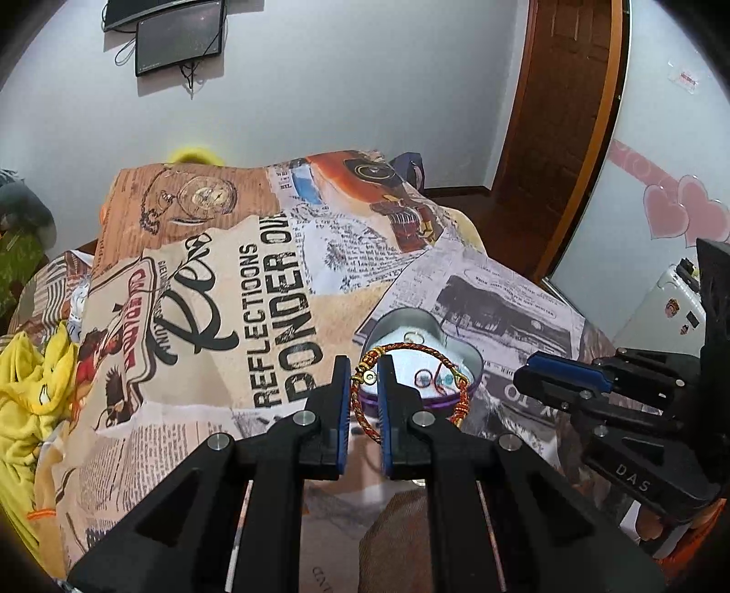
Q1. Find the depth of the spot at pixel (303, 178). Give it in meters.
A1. Close to 0.666 meters.

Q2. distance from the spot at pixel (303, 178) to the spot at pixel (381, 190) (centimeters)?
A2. That's roughly 20.6 centimeters.

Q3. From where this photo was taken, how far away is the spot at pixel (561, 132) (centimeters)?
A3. It's 124.9 centimeters away.

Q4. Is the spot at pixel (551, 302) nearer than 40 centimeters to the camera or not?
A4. yes

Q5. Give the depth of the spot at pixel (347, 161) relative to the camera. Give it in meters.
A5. About 0.697 meters.

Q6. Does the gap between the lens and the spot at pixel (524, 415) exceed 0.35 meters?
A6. no

